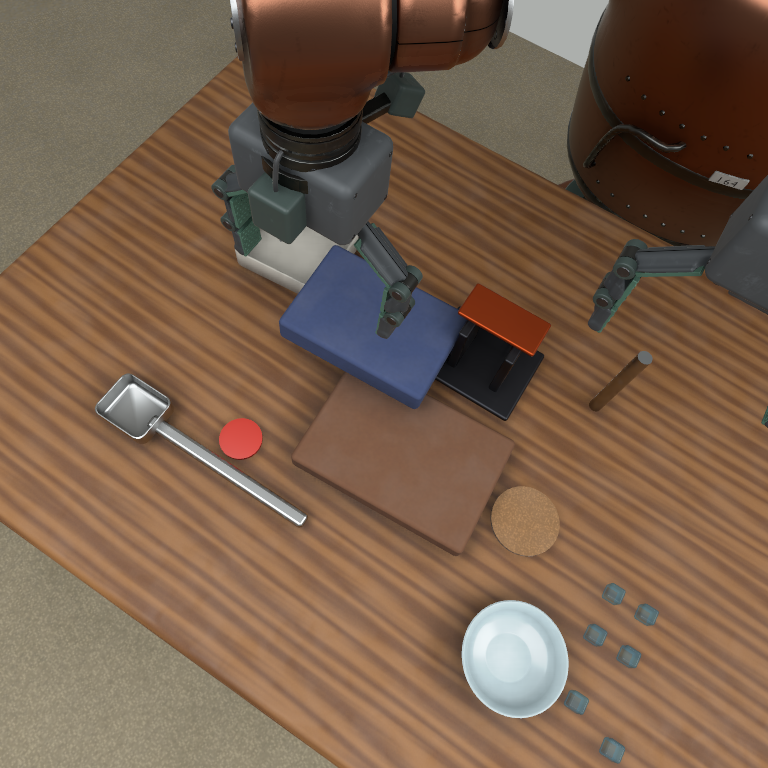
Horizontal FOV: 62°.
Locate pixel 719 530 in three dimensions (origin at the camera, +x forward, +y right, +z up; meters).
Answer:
(0.751, 0.397, -0.173)

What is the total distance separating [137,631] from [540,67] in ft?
6.92

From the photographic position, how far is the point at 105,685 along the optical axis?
134.3cm

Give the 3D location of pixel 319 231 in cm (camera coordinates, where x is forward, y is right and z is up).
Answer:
(43.5, -4.4, 10.4)

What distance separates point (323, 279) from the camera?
2.491 ft

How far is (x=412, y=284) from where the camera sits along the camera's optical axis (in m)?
0.48

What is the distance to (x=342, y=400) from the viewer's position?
74.8cm

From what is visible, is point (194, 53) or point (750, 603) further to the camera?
point (194, 53)

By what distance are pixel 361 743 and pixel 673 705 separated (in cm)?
33.1

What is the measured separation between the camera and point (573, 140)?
1018 millimetres

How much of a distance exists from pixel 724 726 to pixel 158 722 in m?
1.11

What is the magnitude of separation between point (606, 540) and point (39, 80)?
2155mm

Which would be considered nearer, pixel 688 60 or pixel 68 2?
pixel 688 60

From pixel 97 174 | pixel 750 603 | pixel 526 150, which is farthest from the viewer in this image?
pixel 526 150

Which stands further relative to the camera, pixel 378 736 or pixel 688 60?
pixel 688 60

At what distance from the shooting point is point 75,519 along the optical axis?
2.297 feet

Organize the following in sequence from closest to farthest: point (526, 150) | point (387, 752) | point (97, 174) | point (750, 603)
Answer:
point (387, 752)
point (750, 603)
point (97, 174)
point (526, 150)

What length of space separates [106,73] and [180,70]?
0.23 meters

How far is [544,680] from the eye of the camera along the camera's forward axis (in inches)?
25.94

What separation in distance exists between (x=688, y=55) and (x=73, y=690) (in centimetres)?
155.1

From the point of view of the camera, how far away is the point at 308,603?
684 millimetres

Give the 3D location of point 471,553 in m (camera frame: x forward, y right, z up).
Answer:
(0.718, 0.099, -0.192)

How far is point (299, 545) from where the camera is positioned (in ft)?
2.32
